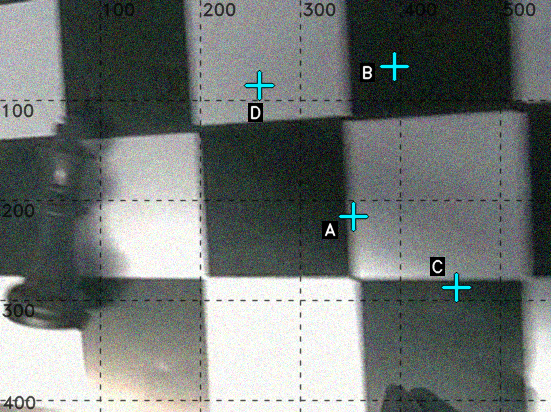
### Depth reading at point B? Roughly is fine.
15 centimetres

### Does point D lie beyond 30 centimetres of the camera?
no

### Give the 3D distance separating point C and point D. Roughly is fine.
6 centimetres

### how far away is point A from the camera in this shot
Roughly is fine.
15 centimetres

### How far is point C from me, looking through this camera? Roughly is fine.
15 centimetres

